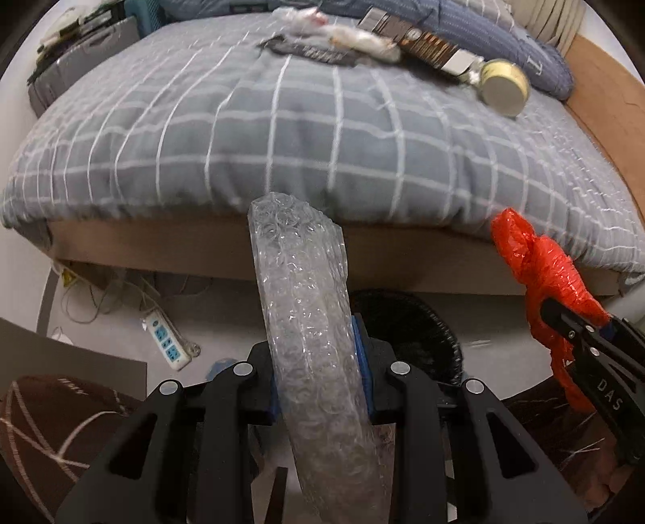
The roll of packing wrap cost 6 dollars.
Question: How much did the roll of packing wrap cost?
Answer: 6 dollars

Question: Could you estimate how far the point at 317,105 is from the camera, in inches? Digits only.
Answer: 6.3

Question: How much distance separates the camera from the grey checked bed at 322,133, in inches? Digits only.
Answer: 6.3

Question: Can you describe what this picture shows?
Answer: A gripper holds a piece of bubble wrap in front of a bed with a grey checked cover, while a second gripper on the right holds something red and plastic-like.

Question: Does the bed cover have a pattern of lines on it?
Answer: Yes, white lines on grey.

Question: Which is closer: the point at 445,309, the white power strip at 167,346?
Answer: white power strip at 167,346

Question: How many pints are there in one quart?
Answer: There are 2 pints in one quart.

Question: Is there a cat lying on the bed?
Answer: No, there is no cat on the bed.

